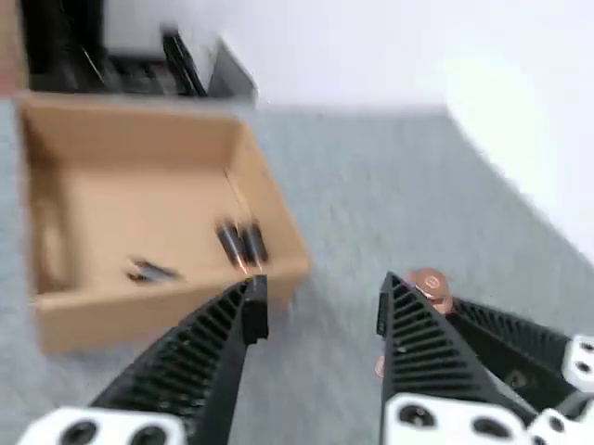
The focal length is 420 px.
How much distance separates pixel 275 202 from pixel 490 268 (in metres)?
0.27

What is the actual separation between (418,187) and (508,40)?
30.4 cm

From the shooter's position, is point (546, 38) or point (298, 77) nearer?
point (546, 38)

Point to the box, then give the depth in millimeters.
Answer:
(140,307), 294 millimeters

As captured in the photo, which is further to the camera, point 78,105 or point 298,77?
point 298,77

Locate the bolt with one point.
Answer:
[429,283]

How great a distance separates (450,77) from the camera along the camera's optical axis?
742 millimetres

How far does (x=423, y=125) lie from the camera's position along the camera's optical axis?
27.25 inches

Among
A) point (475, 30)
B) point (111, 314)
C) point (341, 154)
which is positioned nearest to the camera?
point (111, 314)

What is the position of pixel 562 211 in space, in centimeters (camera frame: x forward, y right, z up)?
(61.3, 39.9, 0.9)

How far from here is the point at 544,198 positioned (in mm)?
635

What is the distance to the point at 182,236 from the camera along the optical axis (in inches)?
15.93

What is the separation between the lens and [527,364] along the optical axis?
0.524 feet

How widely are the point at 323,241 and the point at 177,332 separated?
35.4cm

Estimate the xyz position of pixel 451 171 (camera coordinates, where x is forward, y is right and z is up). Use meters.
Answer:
(0.611, 0.238, 0.068)

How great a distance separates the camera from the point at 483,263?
19.09 inches

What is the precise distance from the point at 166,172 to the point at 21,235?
0.488 feet

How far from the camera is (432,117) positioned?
0.72 metres

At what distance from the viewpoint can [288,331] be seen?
36.0cm
